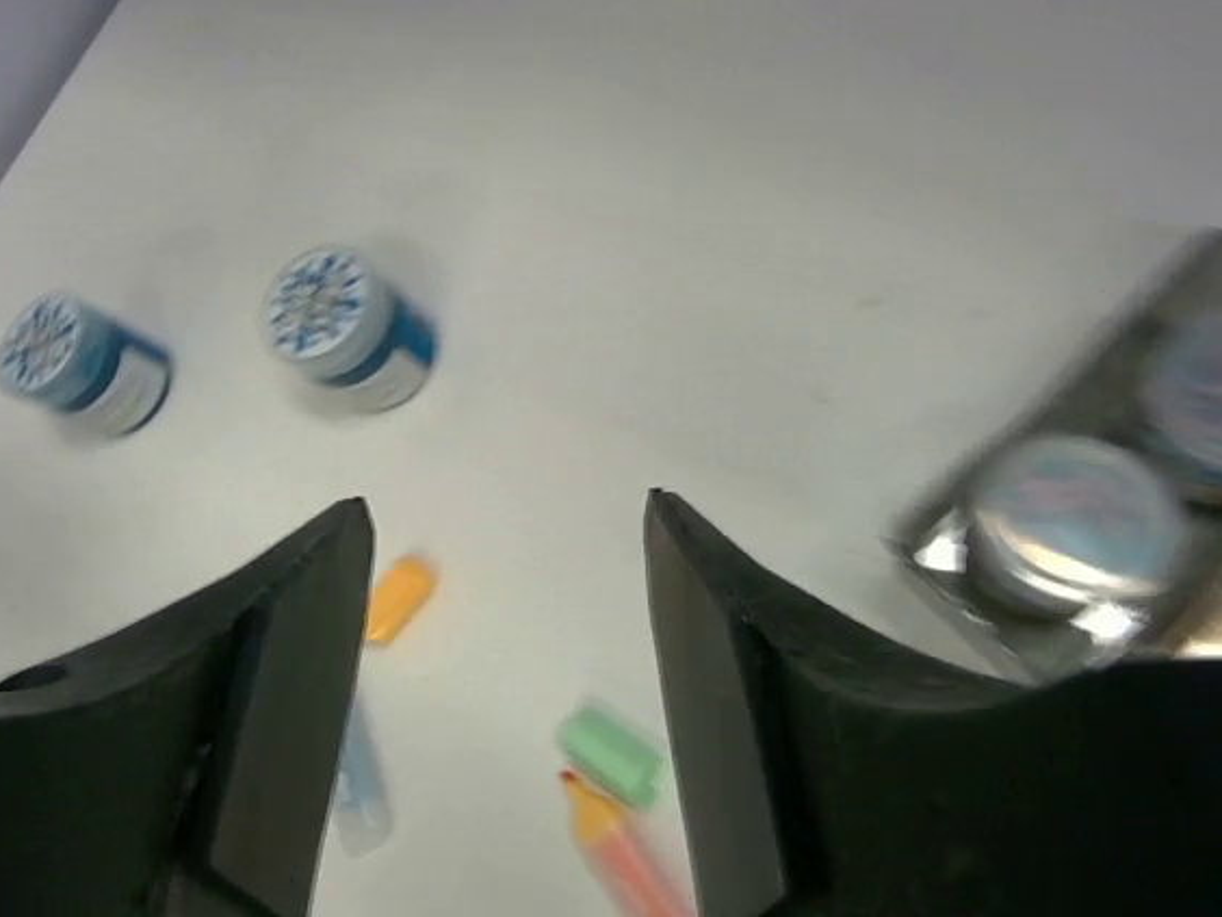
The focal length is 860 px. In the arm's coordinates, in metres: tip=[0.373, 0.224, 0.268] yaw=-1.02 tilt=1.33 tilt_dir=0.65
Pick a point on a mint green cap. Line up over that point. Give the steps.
Mint green cap: at (599, 742)
Going straight down, the gripper lands at: (731, 679)
Error right in the picture ≈ -0.057 m
Error up in the picture ≈ -0.024 m
Picture right, in the arm's axes = (cos(yaw), sin(yaw)) = (cos(-1.02), sin(-1.02)) = (0.523, -0.852)
Picture up, in the arm's axes = (-sin(yaw), cos(yaw)) = (0.852, 0.523)
Move = error right × picture right + error up × picture up = -0.057 × (0.523, -0.852) + (-0.024) × (0.852, 0.523) = (-0.050, 0.036) m
Target = tip + move = (0.373, 0.224) + (-0.050, 0.036) = (0.323, 0.260) m
Length of the move = √((-0.050)² + 0.036²) = 0.062 m
Lined up to begin with (within 0.02 m)? 0.062 ≥ 0.02, so no
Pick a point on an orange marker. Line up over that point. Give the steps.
Orange marker: at (603, 831)
Going straight down, the gripper lands at: (731, 679)
Error right in the picture ≈ -0.056 m
Error up in the picture ≈ -0.057 m
Picture right, in the arm's axes = (cos(yaw), sin(yaw)) = (cos(-1.02), sin(-1.02)) = (0.523, -0.852)
Picture up, in the arm's axes = (-sin(yaw), cos(yaw)) = (0.852, 0.523)
Move = error right × picture right + error up × picture up = -0.056 × (0.523, -0.852) + (-0.057) × (0.852, 0.523) = (-0.078, 0.018) m
Target = tip + move = (0.373, 0.224) + (-0.078, 0.018) = (0.295, 0.242) m
Length of the move = √((-0.078)² + 0.018²) = 0.080 m
Lined up to begin with (within 0.02 m)? 0.080 ≥ 0.02, so no
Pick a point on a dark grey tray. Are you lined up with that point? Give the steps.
Dark grey tray: at (1099, 397)
Going straight down, the gripper lands at: (731, 679)
Error right in the picture ≈ 0.149 m
Error up in the picture ≈ 0.087 m
Picture right, in the arm's axes = (cos(yaw), sin(yaw)) = (cos(-1.02), sin(-1.02)) = (0.523, -0.852)
Picture up, in the arm's axes = (-sin(yaw), cos(yaw)) = (0.852, 0.523)
Move = error right × picture right + error up × picture up = 0.149 × (0.523, -0.852) + 0.087 × (0.852, 0.523) = (0.152, -0.081) m
Target = tip + move = (0.373, 0.224) + (0.152, -0.081) = (0.525, 0.143) m
Length of the move = √(0.152² + (-0.081)²) = 0.172 m
Lined up (within 0.02 m)? 0.172 ≥ 0.02, so no
